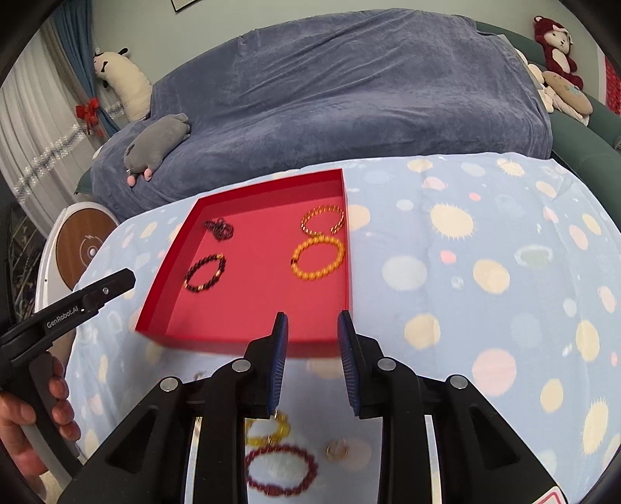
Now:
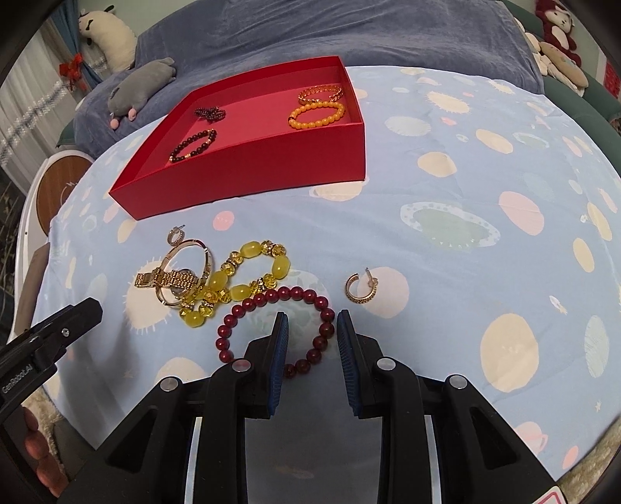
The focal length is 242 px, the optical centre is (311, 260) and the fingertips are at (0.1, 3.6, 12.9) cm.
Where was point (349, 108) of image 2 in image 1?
[347, 255]
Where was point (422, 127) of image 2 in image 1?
[418, 275]
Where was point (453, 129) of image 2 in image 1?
[450, 270]
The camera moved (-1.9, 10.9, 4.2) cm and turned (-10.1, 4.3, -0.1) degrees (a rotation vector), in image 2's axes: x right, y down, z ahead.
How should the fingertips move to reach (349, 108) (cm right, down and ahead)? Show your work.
Match in image 1: (347, 255)
Lens distortion: too large to triangulate
Depth by eye ≈ 21.0 cm
Right of the camera ≈ 3.9 cm
Down from the camera ≈ -15.6 cm
Offset = (right, down, depth) − fingertips = (3.9, -15.6, 21.0) − (0.1, 3.6, 12.9) = (3.8, -19.2, 8.1) cm
Is that point where the fingertips would close? no
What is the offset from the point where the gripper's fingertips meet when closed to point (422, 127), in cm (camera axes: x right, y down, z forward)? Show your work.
Match in image 1: (418, 275)
Lens distortion: too large to triangulate
Depth by eye ≈ 20.2 cm
Right of the camera ≈ 11.4 cm
Down from the camera ≈ -13.7 cm
Offset = (right, down, depth) − fingertips = (11.4, -13.7, 20.2) − (0.1, 3.6, 12.9) = (11.3, -17.3, 7.3) cm
Is that point where the fingertips would close? no
